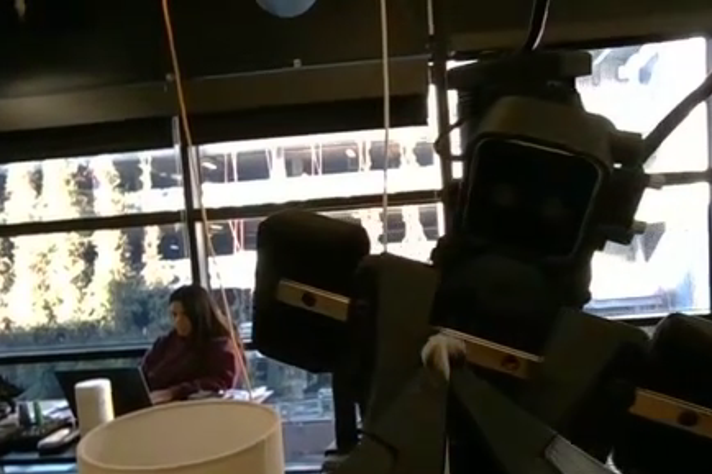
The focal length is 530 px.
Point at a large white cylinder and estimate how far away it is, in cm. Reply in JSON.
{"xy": [187, 442], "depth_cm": 45.9}
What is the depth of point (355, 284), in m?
0.19
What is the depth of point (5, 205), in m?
3.32
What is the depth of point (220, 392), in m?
2.38
